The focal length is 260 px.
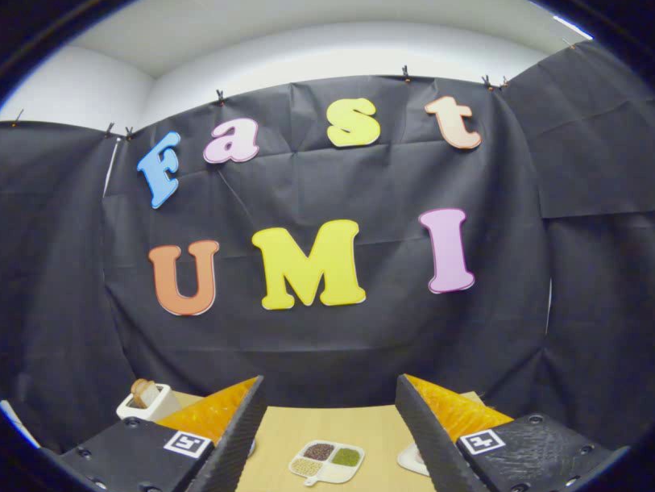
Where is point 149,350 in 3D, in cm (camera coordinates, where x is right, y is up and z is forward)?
(-73.6, -46.3, 78.5)

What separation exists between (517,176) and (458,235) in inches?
16.34

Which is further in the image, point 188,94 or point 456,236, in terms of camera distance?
point 188,94

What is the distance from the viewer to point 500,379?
2.399 ft

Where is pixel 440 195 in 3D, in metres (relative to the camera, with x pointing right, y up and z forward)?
(0.384, 0.205, 0.820)

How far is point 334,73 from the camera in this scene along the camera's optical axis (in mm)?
864

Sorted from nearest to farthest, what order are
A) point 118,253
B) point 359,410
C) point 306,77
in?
1. point 359,410
2. point 118,253
3. point 306,77

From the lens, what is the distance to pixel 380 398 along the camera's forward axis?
75.7 centimetres

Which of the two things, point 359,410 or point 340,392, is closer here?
point 359,410

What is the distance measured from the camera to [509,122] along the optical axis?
2.590ft

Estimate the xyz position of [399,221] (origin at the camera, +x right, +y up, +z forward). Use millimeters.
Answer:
(231, 94, 818)

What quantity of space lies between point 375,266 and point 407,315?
211 mm

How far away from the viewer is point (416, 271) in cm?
79.5

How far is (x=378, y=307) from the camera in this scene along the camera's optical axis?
2.586 feet

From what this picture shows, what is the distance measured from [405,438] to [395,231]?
0.711 metres

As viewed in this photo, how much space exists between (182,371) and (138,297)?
375 millimetres

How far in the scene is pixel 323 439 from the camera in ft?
1.636

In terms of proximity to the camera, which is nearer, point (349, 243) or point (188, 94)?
point (349, 243)

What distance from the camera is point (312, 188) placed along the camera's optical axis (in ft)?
2.738

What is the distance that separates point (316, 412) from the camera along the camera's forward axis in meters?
0.642

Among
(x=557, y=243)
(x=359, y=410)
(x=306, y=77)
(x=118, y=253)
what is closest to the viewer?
(x=359, y=410)

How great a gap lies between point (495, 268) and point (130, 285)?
1388 millimetres

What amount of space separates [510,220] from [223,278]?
1.048m
